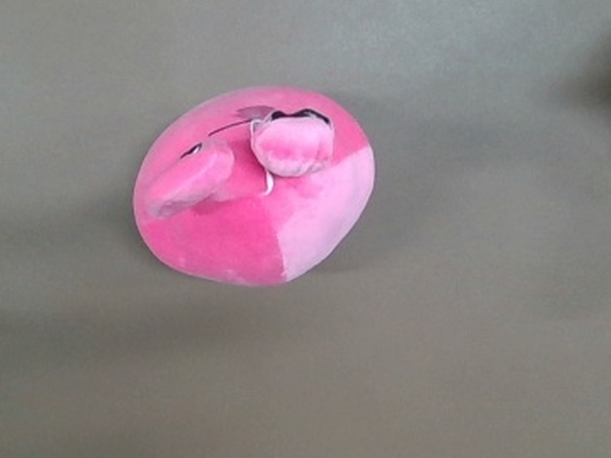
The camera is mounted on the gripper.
Estimate the distance that separates the spot at (566,39) and the spot at (392,139).
A: 12 centimeters
B: 17 centimeters
Answer: B: 17 centimeters
How far do you reckon the spot at (180,455) is from the spot at (206,346)?
A: 11 centimeters
B: 5 centimeters
Answer: A: 11 centimeters
Is the spot at (345,180) or the spot at (566,39) the nearer one?
A: the spot at (566,39)
B: the spot at (345,180)
Answer: B: the spot at (345,180)
